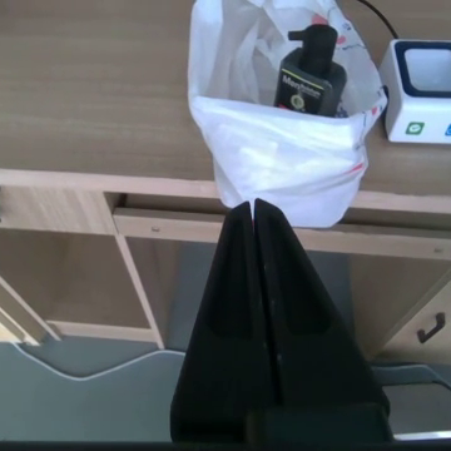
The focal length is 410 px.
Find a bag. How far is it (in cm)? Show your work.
Location: (274, 163)
Endpoints: (191, 114), (381, 114)
Size in the image = 381 - 191 = 190 px
True size ~ 17.2 cm
Depth = focal length * true size / size in the image = 410 * 17.2 / 190 = 37.1 cm
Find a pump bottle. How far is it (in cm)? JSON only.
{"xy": [308, 75], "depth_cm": 37.7}
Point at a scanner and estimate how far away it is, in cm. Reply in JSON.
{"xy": [434, 92], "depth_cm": 42.7}
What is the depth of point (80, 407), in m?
0.955
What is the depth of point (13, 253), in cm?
77.8
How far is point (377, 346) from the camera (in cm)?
87.5
